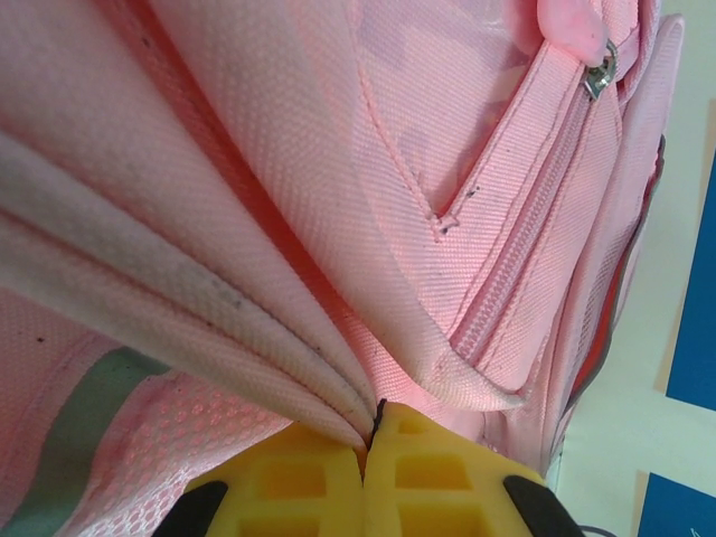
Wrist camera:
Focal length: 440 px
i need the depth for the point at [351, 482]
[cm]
around 6.2 centimeters
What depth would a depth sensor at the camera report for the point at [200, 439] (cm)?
around 8.5 centimeters
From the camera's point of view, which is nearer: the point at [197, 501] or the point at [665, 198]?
the point at [197, 501]
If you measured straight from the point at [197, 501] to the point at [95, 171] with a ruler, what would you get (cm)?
around 4.4 centimeters
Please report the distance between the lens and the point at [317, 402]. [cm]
around 7.0 centimeters
